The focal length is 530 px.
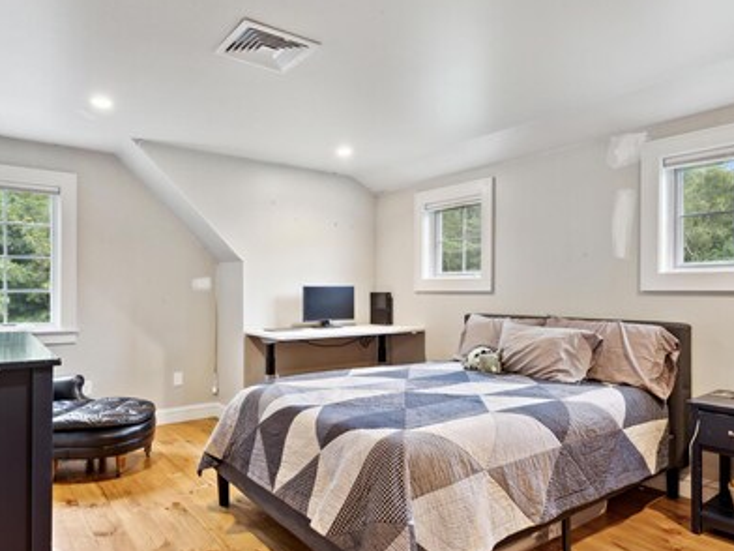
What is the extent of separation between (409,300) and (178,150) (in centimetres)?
244

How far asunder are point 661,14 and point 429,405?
1.93 metres

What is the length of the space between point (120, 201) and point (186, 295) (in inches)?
38.1

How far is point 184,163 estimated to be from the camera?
4372mm

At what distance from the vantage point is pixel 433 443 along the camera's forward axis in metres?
1.93

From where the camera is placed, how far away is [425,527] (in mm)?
1786

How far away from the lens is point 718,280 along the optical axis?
295cm

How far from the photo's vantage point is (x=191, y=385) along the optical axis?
490 cm

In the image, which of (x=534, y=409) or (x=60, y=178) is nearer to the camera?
(x=534, y=409)

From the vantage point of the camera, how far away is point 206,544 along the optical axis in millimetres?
2546

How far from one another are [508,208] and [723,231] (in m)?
1.55

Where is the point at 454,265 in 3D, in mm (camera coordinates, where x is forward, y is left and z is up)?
(4850, -809, 91)

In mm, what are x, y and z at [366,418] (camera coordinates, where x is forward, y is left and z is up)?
(2185, -1, -594)

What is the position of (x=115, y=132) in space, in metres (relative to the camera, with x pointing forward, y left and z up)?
(3.98, 1.83, 1.04)

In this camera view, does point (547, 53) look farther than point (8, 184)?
No

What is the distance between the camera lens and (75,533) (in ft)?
8.82

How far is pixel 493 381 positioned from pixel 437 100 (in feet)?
5.72

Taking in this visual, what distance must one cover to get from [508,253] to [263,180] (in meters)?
2.25

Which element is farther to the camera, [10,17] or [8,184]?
[8,184]

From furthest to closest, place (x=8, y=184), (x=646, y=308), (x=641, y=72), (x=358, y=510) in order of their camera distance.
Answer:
(x=8, y=184) > (x=646, y=308) > (x=641, y=72) > (x=358, y=510)

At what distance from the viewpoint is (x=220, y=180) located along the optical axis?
4.56 metres

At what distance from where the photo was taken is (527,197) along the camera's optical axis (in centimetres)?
408

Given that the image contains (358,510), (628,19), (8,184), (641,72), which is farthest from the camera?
(8,184)
